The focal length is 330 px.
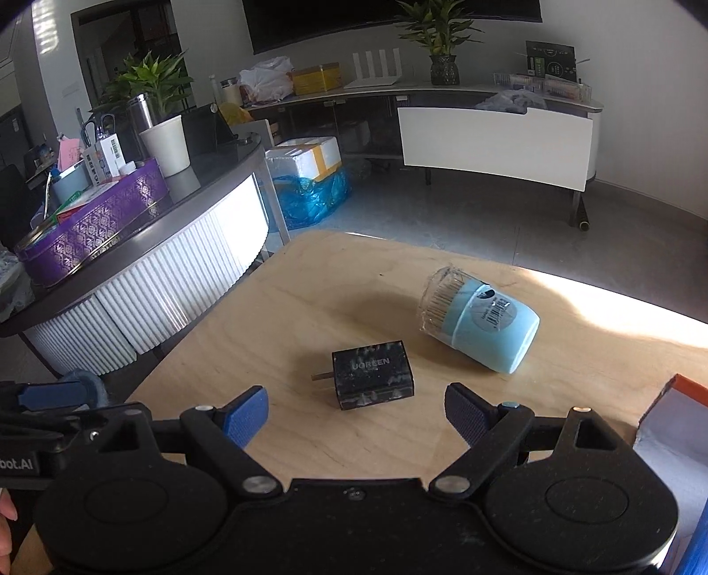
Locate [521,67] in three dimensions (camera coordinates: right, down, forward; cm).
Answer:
(60.6, -88.7, 84.4)

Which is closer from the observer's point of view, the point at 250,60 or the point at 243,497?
the point at 243,497

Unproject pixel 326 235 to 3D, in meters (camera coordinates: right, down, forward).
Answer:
(-0.030, -0.078, 0.339)

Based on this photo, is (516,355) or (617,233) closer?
(516,355)

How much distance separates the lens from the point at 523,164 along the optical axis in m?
0.782

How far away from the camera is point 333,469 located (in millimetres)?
160

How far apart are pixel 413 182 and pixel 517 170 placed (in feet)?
1.714

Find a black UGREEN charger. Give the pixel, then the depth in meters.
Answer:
(372, 373), 0.178 meters

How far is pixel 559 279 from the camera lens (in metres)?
0.235

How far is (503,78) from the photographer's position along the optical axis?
791 mm

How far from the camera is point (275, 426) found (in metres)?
0.185

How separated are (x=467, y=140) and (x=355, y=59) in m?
0.724

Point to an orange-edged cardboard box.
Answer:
[671, 424]

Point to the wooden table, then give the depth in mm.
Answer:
[309, 301], 264 mm

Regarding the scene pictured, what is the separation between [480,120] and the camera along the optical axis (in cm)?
75.0

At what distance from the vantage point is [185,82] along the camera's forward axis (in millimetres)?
523

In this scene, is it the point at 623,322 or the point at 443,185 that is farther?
the point at 443,185

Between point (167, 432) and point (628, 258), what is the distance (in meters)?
1.148

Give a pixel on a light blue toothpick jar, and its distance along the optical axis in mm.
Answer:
(480, 323), 169 mm

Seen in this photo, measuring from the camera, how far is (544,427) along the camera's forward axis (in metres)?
0.078

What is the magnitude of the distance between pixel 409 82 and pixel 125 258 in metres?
1.177
